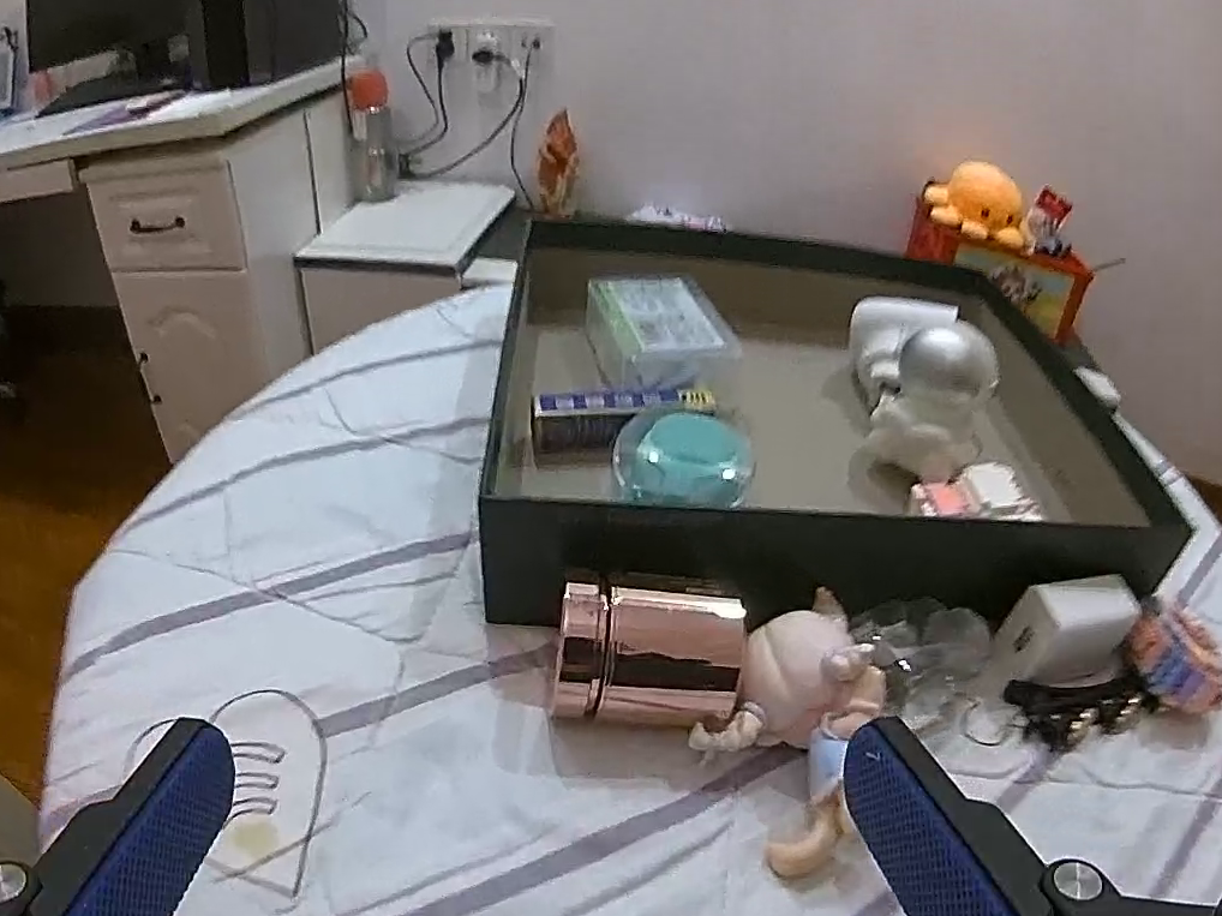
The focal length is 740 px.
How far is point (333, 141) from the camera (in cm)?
120.2
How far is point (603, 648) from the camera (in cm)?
19.5
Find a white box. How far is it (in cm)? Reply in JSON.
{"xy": [1073, 628], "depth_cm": 19.7}
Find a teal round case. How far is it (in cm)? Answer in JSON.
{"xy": [683, 460], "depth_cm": 26.5}
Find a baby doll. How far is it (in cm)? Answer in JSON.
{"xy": [803, 694], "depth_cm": 19.2}
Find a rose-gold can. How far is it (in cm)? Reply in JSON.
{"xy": [647, 664], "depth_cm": 19.5}
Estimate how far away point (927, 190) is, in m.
1.09
